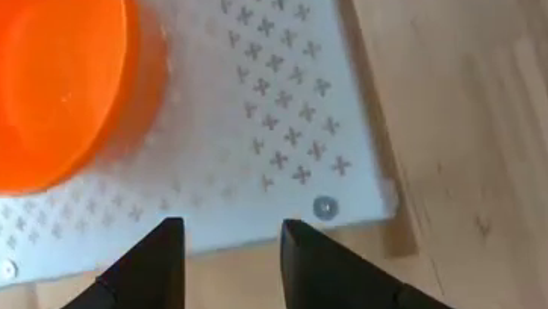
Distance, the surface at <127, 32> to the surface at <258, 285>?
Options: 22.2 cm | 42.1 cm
22.2 cm
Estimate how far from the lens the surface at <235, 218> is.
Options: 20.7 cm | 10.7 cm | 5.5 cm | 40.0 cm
20.7 cm
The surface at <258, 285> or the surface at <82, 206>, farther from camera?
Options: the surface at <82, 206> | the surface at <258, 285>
the surface at <258, 285>
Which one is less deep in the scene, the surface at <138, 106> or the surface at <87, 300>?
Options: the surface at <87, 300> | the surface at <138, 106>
the surface at <87, 300>
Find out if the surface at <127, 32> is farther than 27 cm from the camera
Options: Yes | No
No
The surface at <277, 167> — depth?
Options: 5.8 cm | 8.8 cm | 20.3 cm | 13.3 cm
20.3 cm
